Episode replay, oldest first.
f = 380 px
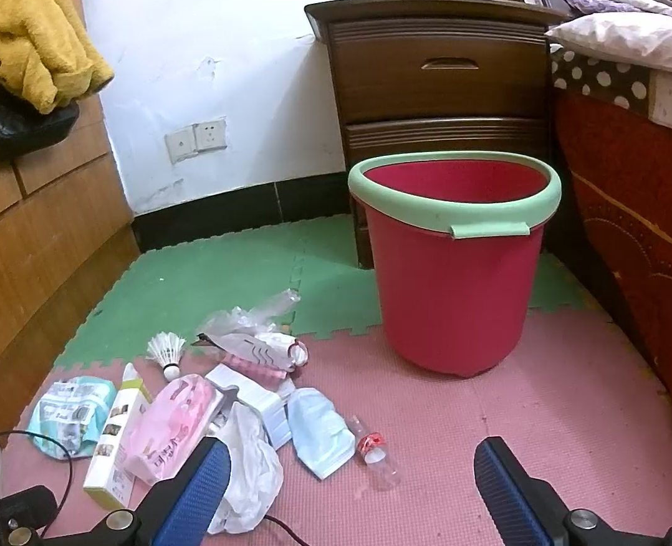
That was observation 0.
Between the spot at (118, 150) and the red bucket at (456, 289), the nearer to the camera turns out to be the red bucket at (456, 289).
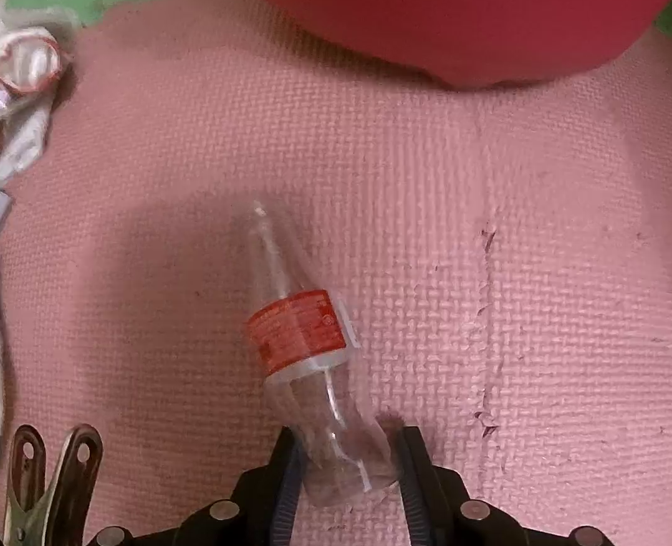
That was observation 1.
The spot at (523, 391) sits 0.124 meters from the camera.
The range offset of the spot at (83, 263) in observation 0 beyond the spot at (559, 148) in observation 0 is 0.222 meters.
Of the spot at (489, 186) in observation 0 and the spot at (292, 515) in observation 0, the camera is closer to the spot at (292, 515) in observation 0.
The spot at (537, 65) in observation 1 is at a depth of 0.124 meters.
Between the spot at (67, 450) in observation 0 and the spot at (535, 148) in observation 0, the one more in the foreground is the spot at (67, 450) in observation 0.
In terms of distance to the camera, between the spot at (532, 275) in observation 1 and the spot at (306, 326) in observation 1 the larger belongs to the spot at (532, 275) in observation 1.
